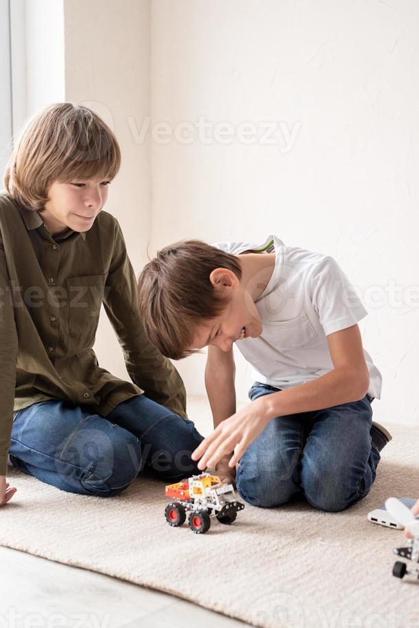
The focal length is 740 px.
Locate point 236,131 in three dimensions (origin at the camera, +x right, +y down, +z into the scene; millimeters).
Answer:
(79, -545, 2196)

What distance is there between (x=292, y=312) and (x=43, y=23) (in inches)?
51.0

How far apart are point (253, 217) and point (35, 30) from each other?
2.68ft

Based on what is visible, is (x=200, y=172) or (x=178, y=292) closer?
(x=178, y=292)

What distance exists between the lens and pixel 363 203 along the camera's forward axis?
1972 mm

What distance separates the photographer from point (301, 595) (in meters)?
0.90

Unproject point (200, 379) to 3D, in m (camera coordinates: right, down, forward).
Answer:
(-0.03, 0.21, 2.39)

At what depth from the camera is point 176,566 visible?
99 centimetres

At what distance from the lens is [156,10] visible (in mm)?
2320

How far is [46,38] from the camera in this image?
81.8 inches

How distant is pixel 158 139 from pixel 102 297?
101 centimetres

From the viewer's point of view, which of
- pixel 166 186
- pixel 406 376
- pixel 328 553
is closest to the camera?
pixel 328 553

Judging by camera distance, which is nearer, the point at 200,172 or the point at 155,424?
the point at 155,424

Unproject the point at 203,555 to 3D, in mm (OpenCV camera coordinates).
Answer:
(-8, 336, 1034)

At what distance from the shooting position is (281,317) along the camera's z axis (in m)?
1.29

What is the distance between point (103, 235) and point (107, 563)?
0.69 m

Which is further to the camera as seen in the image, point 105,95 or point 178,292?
point 105,95

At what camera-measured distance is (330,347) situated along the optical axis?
1207 mm

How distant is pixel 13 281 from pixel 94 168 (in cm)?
25

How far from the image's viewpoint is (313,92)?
202 cm

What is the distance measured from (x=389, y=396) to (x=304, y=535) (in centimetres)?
96

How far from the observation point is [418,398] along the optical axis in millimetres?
1955

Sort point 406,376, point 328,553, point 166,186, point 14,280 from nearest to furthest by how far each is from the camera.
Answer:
point 328,553 → point 14,280 → point 406,376 → point 166,186
